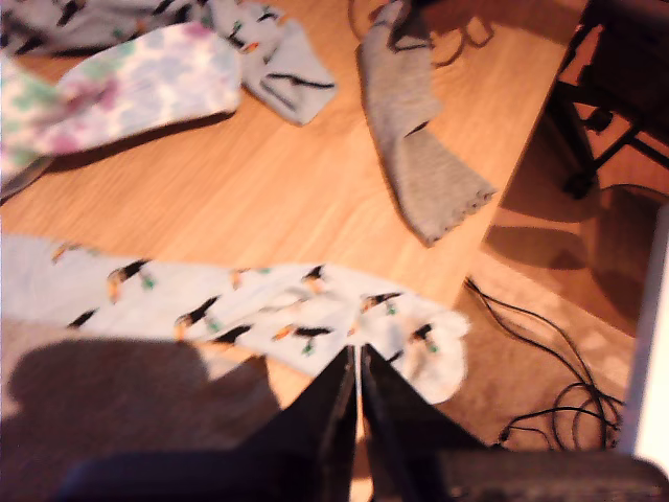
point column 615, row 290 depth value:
140 centimetres
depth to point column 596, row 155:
156 centimetres
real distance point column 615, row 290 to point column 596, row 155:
46 centimetres
